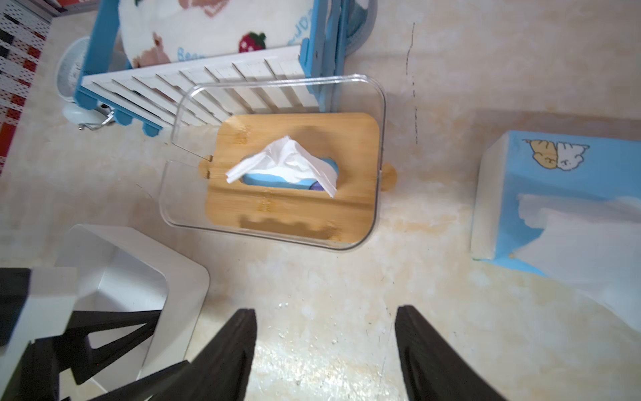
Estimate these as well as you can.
In this image, how far are the gripper's fingertips from the bamboo lid at (294, 211)? -> About 118mm.
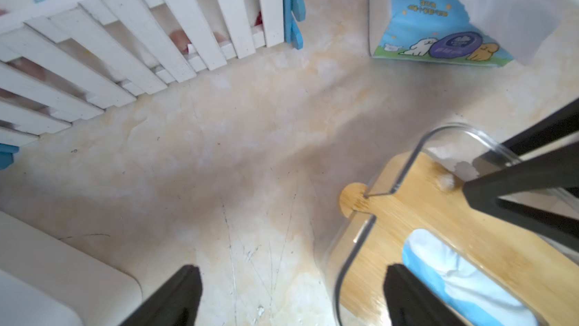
In this image, how far are the gripper's fingertips from the wooden slotted plate at (431, 207)? -> About 102mm.
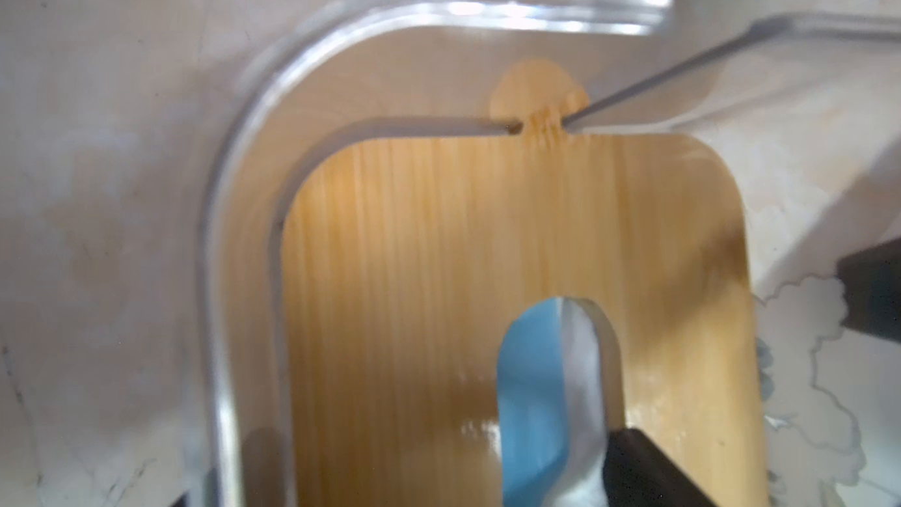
In this image, how far are the gripper's fingertips from the slotted bamboo plate at (416, 261)? -> About 41mm.
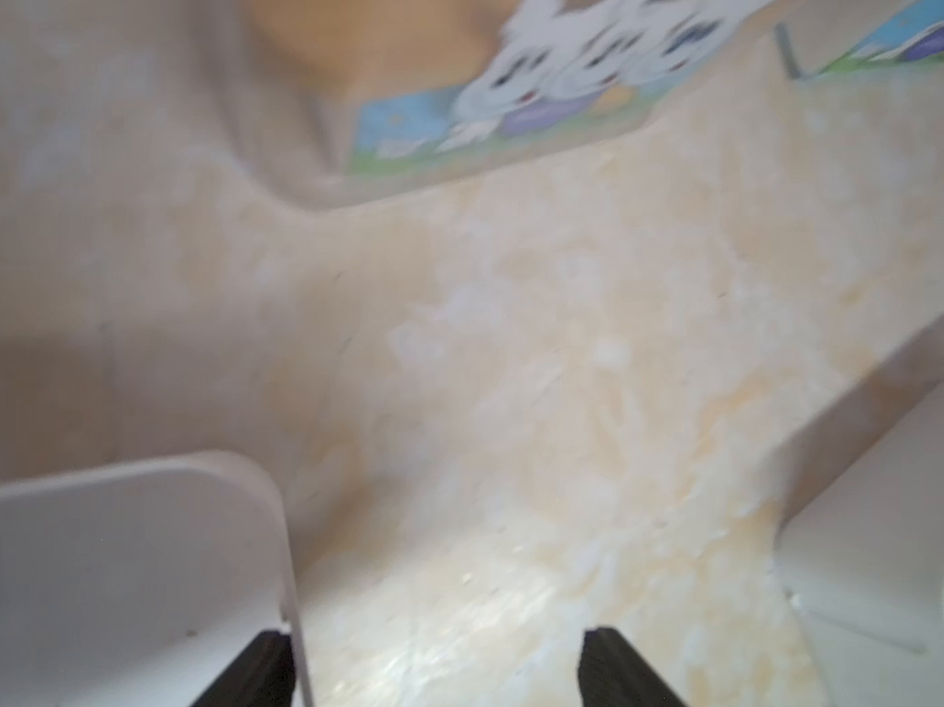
In this image, how far are the gripper's fingertips from the open white tissue box at (59, 561)? -> About 102mm.
